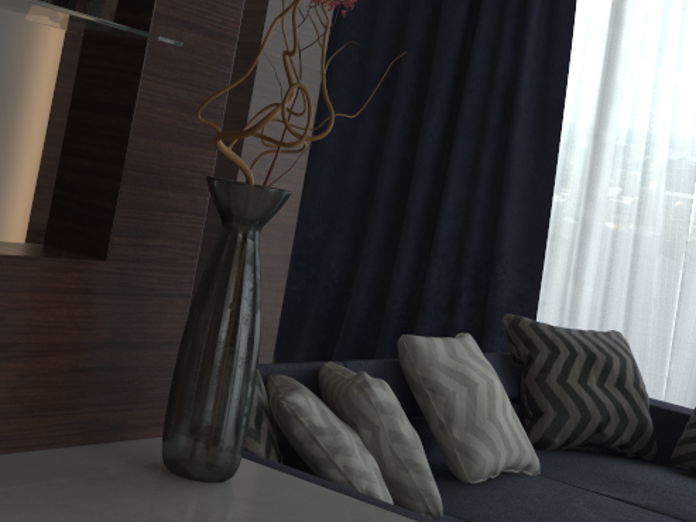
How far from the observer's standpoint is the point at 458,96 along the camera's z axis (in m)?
6.12

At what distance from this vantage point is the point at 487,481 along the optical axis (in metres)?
3.92

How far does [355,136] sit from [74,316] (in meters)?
4.94

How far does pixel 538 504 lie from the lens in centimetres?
376

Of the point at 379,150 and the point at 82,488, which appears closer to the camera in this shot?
the point at 82,488

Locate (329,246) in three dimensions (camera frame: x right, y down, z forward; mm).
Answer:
(-94, -77, 6386)

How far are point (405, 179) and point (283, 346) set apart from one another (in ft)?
3.53

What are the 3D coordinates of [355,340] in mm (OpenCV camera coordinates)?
(28, 380, 6285)

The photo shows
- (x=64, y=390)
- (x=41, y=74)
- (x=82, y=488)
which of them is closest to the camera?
(x=82, y=488)

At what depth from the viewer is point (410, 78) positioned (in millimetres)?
6173

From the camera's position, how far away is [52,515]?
1.23 m

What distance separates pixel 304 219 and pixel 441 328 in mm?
907

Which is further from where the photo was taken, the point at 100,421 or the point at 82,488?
the point at 100,421

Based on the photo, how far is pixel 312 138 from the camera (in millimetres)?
1304

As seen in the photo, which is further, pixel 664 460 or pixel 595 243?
pixel 595 243

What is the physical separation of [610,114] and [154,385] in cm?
445

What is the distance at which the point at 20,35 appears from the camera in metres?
5.15

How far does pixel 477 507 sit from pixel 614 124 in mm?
2631

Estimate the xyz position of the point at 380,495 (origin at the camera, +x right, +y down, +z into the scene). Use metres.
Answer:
(0.07, 0.54, 3.07)

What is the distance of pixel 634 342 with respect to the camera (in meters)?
5.67

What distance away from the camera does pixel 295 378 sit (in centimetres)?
349

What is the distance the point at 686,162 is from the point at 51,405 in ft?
14.9

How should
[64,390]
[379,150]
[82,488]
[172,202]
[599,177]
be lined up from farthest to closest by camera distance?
[379,150]
[599,177]
[172,202]
[64,390]
[82,488]
